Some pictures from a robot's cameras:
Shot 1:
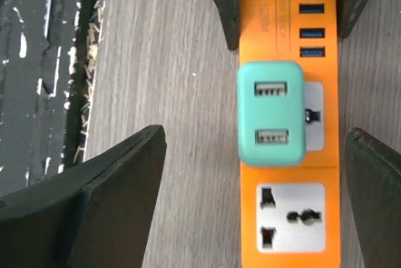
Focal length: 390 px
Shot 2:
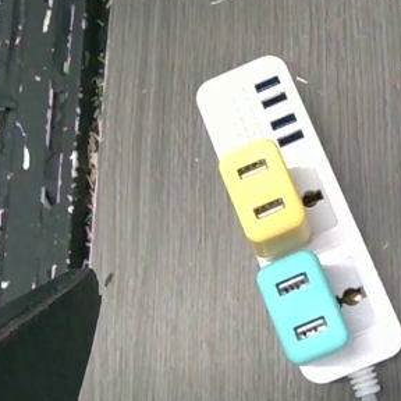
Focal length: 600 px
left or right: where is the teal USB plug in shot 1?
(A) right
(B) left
A
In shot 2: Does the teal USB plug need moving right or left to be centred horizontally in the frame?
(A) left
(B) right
A
